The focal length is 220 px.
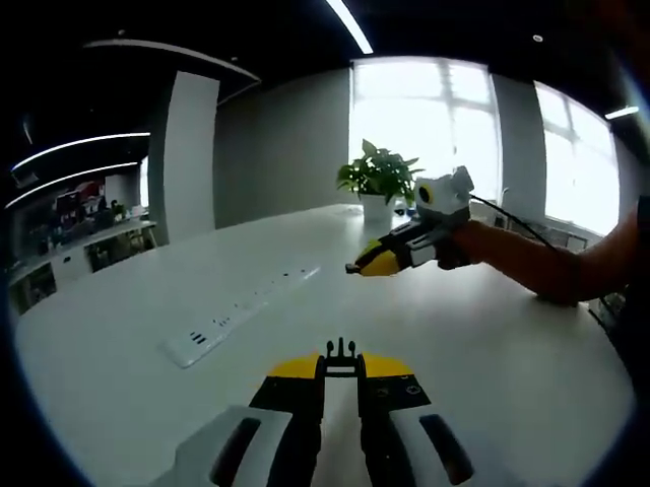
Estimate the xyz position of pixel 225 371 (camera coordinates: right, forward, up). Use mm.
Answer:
(-98, 155, -105)

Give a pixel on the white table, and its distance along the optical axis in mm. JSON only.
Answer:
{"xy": [488, 344], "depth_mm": 183}

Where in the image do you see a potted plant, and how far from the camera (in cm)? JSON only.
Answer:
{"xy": [379, 176], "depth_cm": 78.0}

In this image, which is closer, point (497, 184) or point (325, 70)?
point (497, 184)

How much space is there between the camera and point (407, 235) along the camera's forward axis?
298 millimetres

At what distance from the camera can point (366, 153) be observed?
855 millimetres

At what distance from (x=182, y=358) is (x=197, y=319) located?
75 mm

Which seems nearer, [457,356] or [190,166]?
[457,356]

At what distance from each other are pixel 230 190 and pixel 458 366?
319.0 centimetres

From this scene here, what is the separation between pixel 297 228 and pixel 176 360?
661mm

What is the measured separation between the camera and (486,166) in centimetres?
166.0

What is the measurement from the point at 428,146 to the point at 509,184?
0.935 meters

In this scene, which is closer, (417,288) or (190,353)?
(190,353)

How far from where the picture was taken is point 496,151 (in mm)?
1566

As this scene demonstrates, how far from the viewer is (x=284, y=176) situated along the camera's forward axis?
2397mm

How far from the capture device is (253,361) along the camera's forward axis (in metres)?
0.173

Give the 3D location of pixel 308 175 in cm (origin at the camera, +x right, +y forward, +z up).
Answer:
(-30.0, 230.3, 90.4)

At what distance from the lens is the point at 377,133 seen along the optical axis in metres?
2.018

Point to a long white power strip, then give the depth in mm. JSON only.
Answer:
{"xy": [244, 309], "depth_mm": 258}

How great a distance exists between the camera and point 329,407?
13.2cm
